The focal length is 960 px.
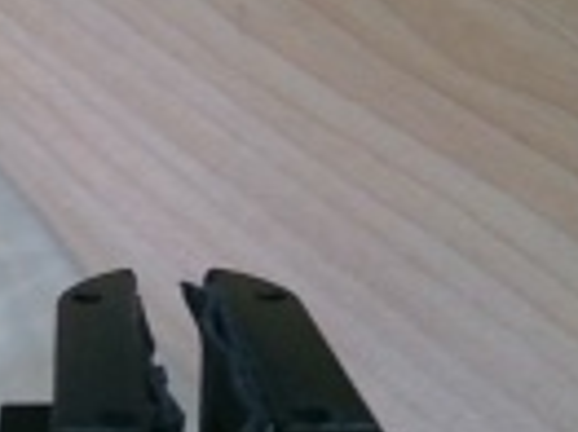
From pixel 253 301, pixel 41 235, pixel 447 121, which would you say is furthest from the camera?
pixel 447 121

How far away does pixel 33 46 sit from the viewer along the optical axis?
0.176 metres

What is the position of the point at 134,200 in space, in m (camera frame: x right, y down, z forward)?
(-0.026, -0.003, 0.161)

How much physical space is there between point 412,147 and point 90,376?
10.6 cm

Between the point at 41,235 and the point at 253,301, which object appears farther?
the point at 41,235

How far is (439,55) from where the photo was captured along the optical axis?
187 millimetres

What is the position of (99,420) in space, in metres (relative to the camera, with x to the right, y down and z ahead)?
(-0.015, 0.016, 0.072)

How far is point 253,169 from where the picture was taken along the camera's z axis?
16.8 centimetres

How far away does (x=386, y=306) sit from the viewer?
0.157 m

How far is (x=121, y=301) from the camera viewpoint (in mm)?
93

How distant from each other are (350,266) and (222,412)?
7.9cm

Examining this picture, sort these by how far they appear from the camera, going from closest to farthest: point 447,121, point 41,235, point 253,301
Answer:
point 253,301
point 41,235
point 447,121

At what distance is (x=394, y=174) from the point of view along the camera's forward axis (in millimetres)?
171

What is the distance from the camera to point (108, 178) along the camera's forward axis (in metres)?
0.162

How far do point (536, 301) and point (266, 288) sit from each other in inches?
2.95

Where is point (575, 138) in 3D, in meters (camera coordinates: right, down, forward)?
(0.048, -0.013, 0.180)

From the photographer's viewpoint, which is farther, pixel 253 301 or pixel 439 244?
pixel 439 244

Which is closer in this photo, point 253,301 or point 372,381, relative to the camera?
point 253,301

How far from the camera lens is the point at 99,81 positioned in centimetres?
17.3

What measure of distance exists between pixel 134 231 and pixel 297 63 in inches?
1.84

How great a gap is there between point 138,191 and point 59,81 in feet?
0.092

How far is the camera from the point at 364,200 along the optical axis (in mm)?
167

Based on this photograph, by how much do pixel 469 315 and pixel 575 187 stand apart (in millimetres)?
33
